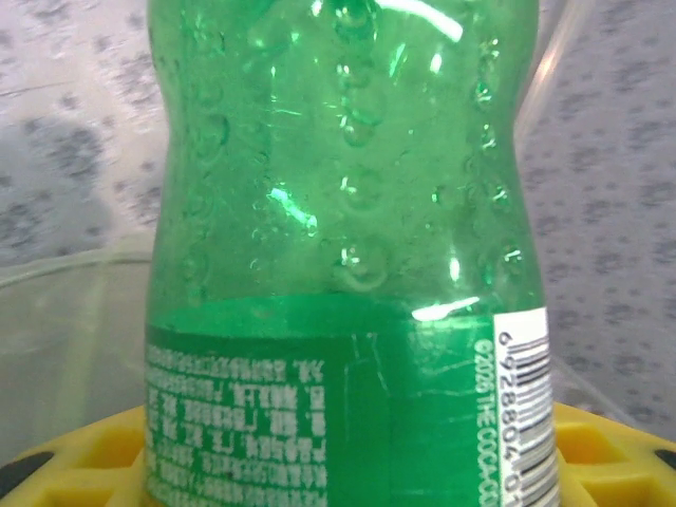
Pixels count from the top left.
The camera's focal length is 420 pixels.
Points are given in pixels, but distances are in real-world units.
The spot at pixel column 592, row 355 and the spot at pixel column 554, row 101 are 0.44 m apart.
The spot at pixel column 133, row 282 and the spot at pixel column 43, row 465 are 0.25 m apart.
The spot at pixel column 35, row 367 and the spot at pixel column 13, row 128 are 0.19 m apart.
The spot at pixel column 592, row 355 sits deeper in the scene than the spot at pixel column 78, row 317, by 0.45 m.
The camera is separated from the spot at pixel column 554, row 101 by 0.68 m.
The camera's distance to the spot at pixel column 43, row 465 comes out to 0.06 m.
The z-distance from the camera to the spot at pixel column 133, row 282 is 0.29 m.
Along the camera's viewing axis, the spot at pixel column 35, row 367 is 0.28 m out.
